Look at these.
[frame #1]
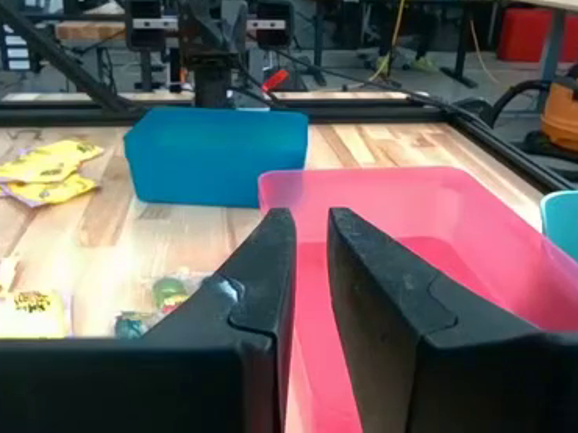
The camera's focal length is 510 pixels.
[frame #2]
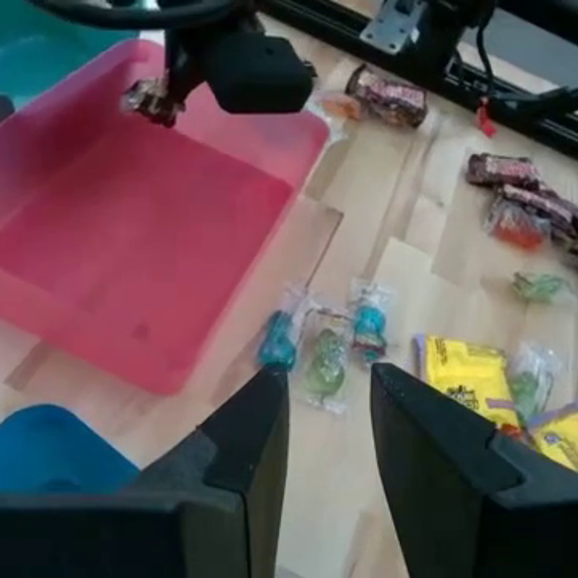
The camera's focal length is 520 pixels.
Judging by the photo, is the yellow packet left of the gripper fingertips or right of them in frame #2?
right

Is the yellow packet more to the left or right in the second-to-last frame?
left

